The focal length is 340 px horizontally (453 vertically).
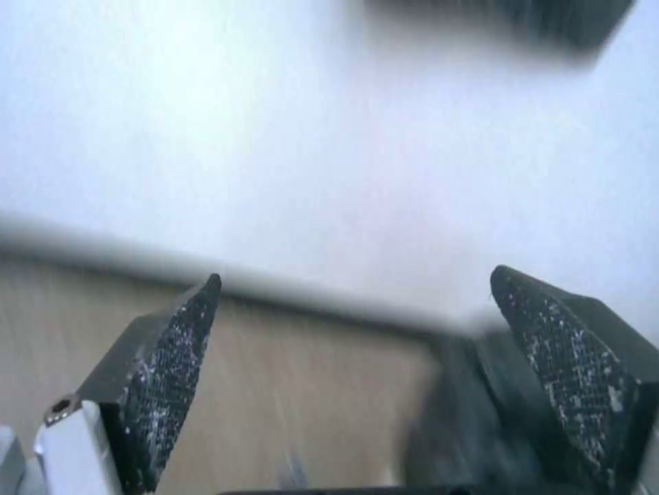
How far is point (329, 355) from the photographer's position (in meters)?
0.57

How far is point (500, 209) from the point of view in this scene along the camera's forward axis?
1.546 feet

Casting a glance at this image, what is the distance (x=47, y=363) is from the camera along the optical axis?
1.401 ft

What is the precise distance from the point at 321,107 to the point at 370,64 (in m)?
0.07

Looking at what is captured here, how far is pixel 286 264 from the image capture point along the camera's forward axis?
51.4cm

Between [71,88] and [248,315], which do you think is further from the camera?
[248,315]

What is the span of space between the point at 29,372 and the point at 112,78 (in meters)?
0.29

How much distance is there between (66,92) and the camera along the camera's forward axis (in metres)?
0.36

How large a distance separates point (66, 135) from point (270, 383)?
14.07 inches

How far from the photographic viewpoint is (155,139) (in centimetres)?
40.1

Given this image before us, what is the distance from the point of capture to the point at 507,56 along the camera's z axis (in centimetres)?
36.2

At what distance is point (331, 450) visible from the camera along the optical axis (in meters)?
0.48

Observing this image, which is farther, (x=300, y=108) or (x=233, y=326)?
(x=233, y=326)

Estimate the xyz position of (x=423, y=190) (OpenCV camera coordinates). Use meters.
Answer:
(0.128, -0.063, 0.454)

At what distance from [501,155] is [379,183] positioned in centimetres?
15.6

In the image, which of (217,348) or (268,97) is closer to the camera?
(268,97)

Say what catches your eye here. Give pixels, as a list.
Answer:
- bag [466, 414]

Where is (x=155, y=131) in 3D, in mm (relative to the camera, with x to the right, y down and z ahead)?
(-206, -108, 396)
